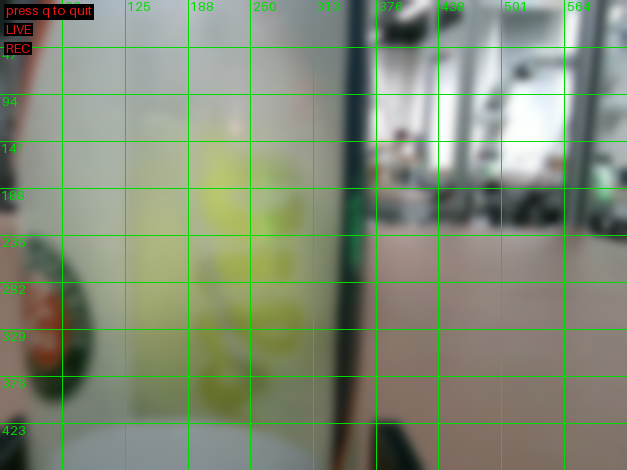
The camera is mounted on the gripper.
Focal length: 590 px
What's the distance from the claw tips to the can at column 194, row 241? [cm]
About 9.2 cm
